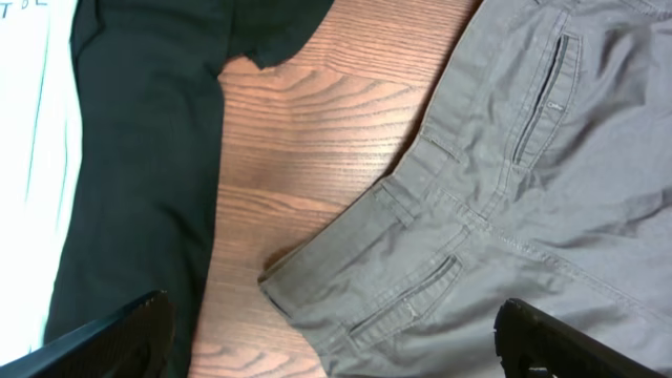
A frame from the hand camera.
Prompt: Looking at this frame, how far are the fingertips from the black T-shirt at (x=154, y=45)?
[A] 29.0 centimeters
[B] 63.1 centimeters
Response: [A] 29.0 centimeters

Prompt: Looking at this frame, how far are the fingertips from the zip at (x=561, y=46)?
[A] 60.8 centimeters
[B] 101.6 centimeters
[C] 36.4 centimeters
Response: [C] 36.4 centimeters

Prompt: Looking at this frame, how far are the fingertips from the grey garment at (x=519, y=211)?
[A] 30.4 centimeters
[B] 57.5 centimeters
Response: [A] 30.4 centimeters

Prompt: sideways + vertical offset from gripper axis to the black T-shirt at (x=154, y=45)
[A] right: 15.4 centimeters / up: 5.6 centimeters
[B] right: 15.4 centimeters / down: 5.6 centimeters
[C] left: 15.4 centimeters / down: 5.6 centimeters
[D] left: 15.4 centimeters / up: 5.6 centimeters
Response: [D] left: 15.4 centimeters / up: 5.6 centimeters

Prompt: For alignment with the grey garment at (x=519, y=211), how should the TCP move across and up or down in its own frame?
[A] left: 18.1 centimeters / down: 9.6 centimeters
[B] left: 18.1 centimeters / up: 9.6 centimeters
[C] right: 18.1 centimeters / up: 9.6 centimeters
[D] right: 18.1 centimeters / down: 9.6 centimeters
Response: [D] right: 18.1 centimeters / down: 9.6 centimeters

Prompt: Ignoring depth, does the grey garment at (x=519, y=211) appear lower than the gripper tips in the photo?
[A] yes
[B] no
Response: [B] no

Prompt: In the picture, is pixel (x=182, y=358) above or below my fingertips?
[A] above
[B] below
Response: [B] below

